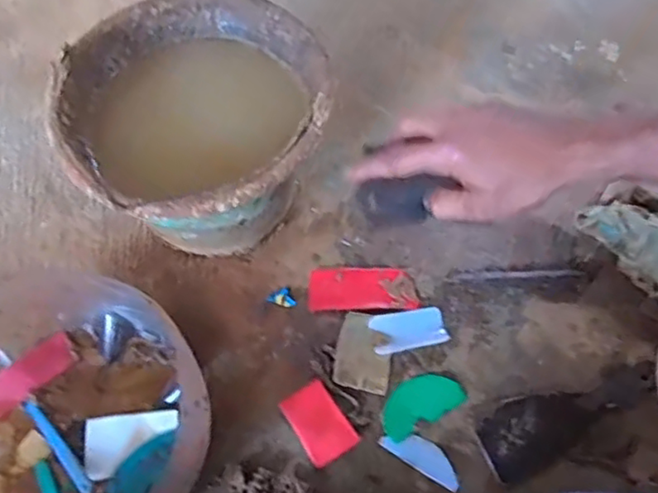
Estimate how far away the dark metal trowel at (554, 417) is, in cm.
59.1
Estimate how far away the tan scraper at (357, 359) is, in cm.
62.5
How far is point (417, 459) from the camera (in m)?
0.577
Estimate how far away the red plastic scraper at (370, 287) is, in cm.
65.9
